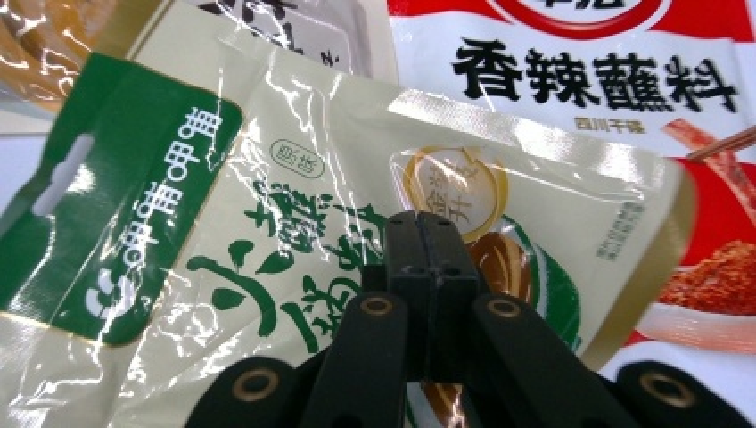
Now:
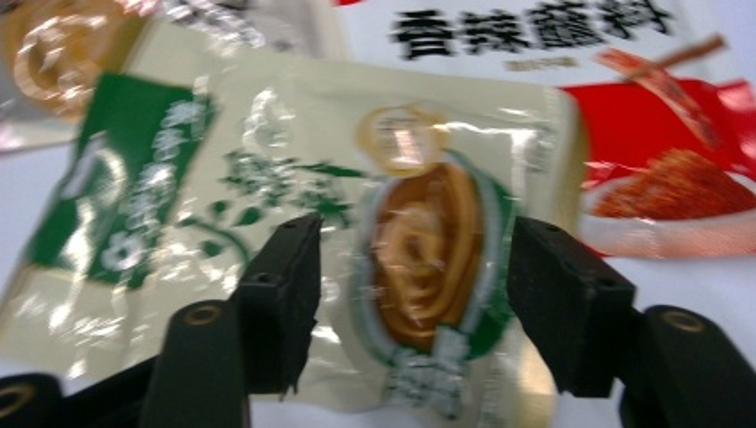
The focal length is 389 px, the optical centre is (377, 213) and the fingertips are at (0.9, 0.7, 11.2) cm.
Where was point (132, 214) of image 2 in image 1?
[132, 246]
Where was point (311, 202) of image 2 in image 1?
[349, 252]
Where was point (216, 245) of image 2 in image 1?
[234, 294]
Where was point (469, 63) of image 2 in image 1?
[536, 112]
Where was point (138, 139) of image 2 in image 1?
[143, 149]
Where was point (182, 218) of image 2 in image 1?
[194, 257]
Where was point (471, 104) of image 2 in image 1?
[539, 161]
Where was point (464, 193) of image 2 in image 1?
[520, 272]
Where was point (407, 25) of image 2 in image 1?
[468, 55]
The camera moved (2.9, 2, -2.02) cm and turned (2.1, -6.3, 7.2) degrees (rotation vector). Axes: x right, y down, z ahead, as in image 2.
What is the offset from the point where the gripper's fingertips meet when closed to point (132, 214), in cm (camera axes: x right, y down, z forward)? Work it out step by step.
Same point in image 1: (132, 246)
Lens distortion: small
Without the rotation = (132, 246) rotated by (-2.1, 6.3, -7.2) degrees = (193, 284)
Shift in y = 284 − 214 = 70 px
Pixels from centre = 284 − 213 = 71 px
Depth = (focal length × move down − pixels from centre × move ahead) / shift = (389 × 2 − 71 × (-2.02)) / 70 = (778 − (-143.42)) / 70 = 921.42 / 70 = 13.2 cm
Right of the camera = (x − centre x) × depth / focal length = (132 − 377) × 13.2 / 389 = -8.3 cm
Down from the camera = (y − centre y) × depth / focal length = (214 − 213) × 13.2 / 389 = 0.0 cm
Offset = (right, down, depth) − fingertips = (-8.3, 0.0, 13.2) − (0.9, 0.7, 11.2) = (-9.2, -0.7, 2.0) cm
Between the fingers? no
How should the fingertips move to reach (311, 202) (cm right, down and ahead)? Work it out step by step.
Same point in image 1: (349, 252)
Lens distortion: small
Without the rotation = (349, 252) rotated by (-2.1, 6.3, -7.2) degrees = (398, 267)
Shift in x = 398 − 311 = 87 px
Pixels from centre = 398 − 377 = 21 px
Depth = (focal length × move right − pixels from centre × move ahead) / shift = (389 × 2.9 − 21 × (-2.02)) / 87 = (1128.1 − (-42.42)) / 87 = 1170.52 / 87 = 13.5 cm
Right of the camera = (x − centre x) × depth / focal length = (311 − 377) × 13.5 / 389 = -2.3 cm
Down from the camera = (y − centre y) × depth / focal length = (202 − 213) × 13.5 / 389 = -0.4 cm
Offset = (right, down, depth) − fingertips = (-2.3, -0.4, 13.5) − (0.9, 0.7, 11.2) = (-3.2, -1.1, 2.3) cm
Between the fingers? no
